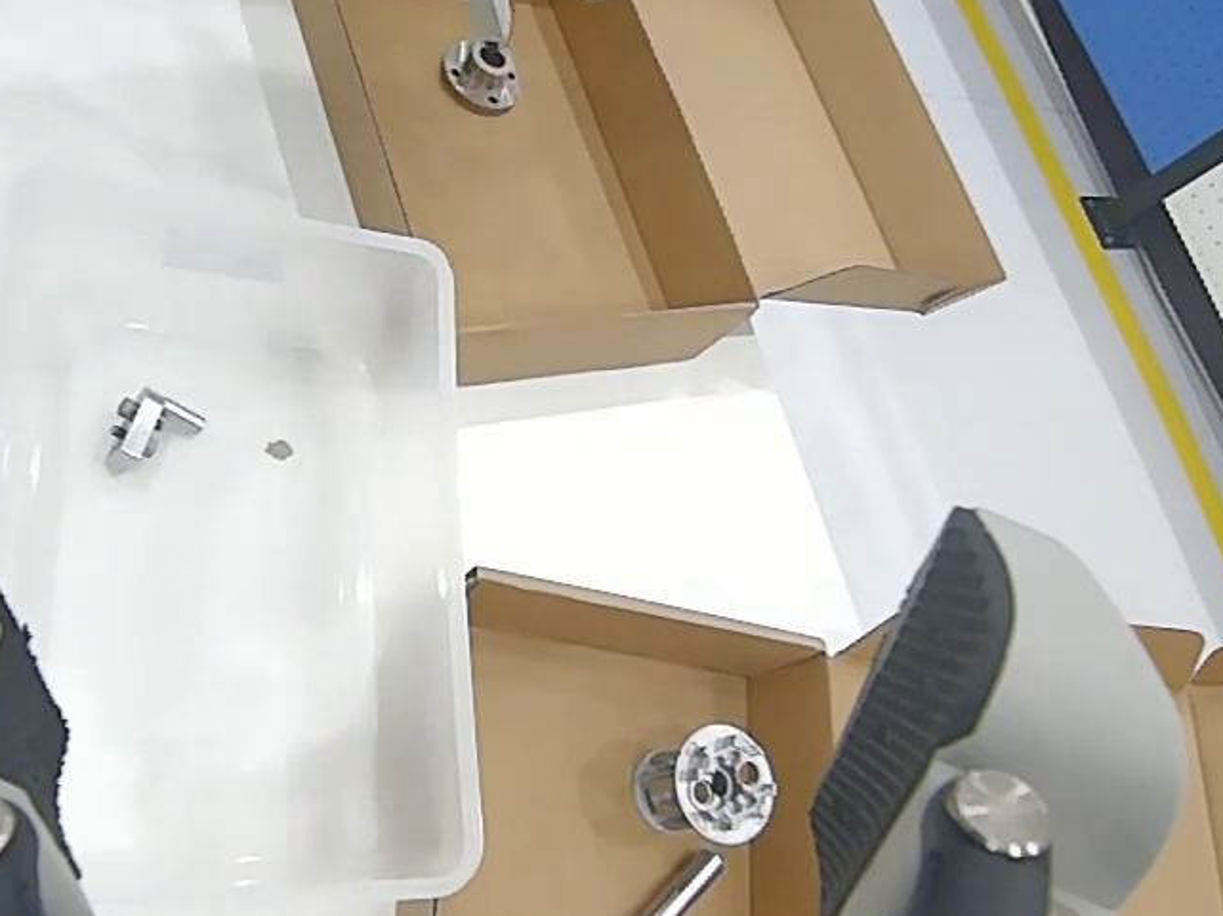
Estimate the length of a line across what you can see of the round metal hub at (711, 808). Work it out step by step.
Actual size ≈ 5.5 cm
Opposite edges: (687, 735), (725, 849)
Apparent size = √((725 − 687)² + (849 − 735)²) = 120 px
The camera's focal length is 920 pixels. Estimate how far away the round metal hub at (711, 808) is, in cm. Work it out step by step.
Depth = focal length × actual size / apparent size = 920 × 5.5 / 120 = 42.2 cm
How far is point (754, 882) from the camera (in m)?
0.491
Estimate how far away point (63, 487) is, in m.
0.433
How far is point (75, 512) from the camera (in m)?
0.432
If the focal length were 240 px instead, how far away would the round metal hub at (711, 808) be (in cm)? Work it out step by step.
Depth = focal length × actual size / apparent size = 240 × 5.5 / 120 = 11.0 cm
